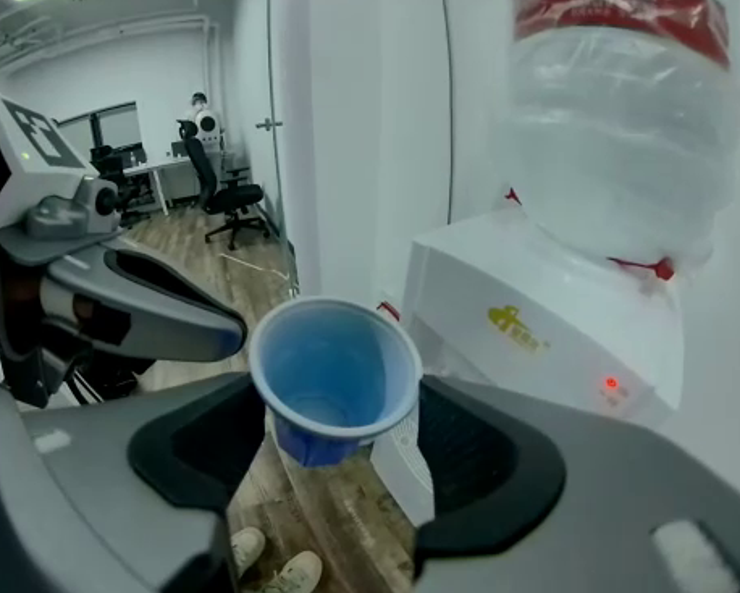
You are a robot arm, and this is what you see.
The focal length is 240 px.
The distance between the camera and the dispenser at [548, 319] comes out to 17 centimetres.
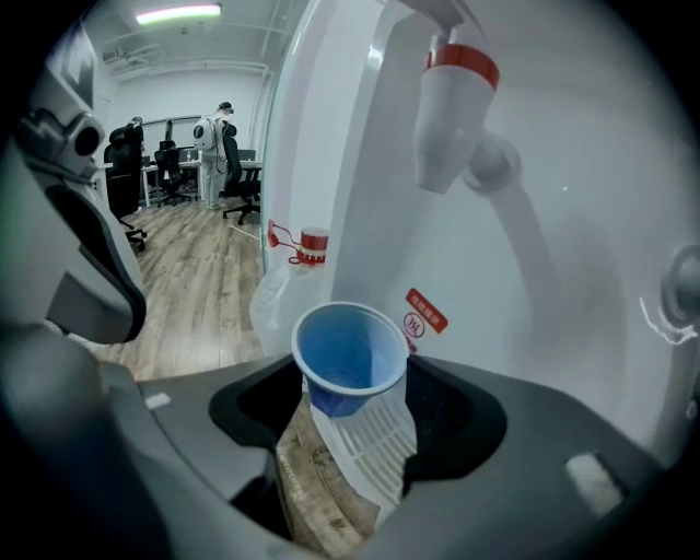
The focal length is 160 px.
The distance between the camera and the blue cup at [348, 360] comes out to 11 centimetres.
